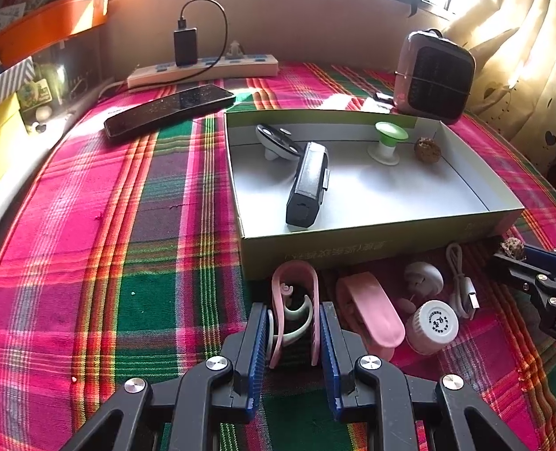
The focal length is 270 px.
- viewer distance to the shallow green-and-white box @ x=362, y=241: 5.7 in
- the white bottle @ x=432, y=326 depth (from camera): 4.6 in
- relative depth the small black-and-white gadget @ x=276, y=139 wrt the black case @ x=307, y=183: 1.8 in
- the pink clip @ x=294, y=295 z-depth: 5.0 in
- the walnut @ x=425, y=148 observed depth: 9.4 in
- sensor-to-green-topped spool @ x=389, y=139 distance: 8.9 in
